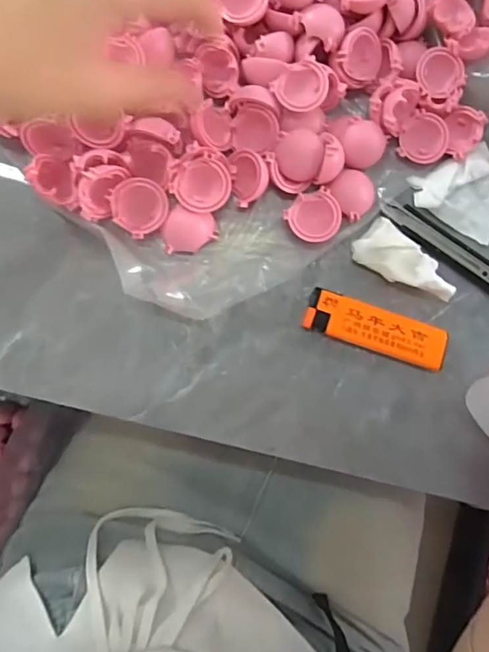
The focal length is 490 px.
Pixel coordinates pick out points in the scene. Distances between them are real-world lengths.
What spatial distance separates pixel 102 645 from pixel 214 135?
326mm

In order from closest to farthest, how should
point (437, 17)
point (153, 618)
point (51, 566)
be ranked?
point (437, 17), point (153, 618), point (51, 566)

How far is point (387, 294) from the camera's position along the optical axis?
27.9 centimetres

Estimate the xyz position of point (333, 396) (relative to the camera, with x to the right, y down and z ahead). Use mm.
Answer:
(51, 36, 279)

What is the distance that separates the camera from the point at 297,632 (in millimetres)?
399

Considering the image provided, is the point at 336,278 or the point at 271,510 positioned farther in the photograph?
the point at 271,510

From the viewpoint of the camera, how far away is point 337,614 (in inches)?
16.68

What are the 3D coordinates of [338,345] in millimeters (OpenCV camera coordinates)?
(54, 9, 277)

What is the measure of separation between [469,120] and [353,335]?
148mm

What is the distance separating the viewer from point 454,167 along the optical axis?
26.6 centimetres

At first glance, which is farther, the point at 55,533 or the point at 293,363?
the point at 55,533

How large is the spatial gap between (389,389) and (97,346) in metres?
0.16

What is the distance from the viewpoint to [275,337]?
0.915 feet

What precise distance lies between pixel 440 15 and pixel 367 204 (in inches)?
4.89

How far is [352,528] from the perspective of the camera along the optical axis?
42.6 cm

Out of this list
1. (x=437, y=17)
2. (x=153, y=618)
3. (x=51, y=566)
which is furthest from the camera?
(x=51, y=566)

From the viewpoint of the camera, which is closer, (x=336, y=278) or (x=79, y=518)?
(x=336, y=278)

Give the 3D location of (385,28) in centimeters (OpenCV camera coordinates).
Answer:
(8.4, -18.0, 25.5)

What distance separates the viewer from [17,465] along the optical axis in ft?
2.83

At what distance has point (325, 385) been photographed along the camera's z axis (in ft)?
0.92

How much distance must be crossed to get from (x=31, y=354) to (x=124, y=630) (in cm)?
20.0

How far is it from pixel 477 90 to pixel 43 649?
1.485 ft

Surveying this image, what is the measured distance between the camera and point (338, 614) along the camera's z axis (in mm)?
424
